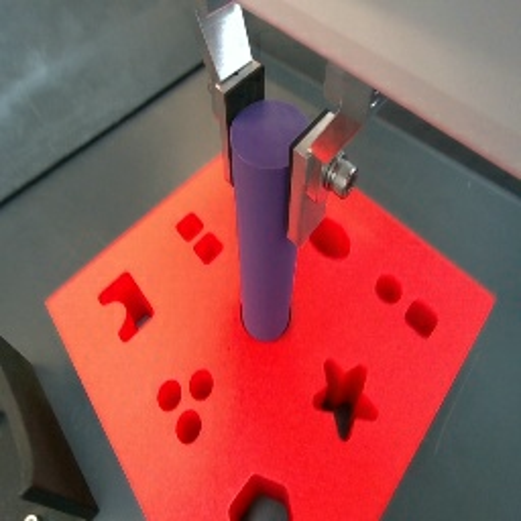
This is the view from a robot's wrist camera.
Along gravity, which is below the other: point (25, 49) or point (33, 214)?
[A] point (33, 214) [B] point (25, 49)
[A] point (33, 214)
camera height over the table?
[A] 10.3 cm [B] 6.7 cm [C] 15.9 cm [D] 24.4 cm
[D] 24.4 cm
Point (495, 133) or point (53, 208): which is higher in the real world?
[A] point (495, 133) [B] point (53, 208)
[A] point (495, 133)
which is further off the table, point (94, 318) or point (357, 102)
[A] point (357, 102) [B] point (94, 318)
[A] point (357, 102)
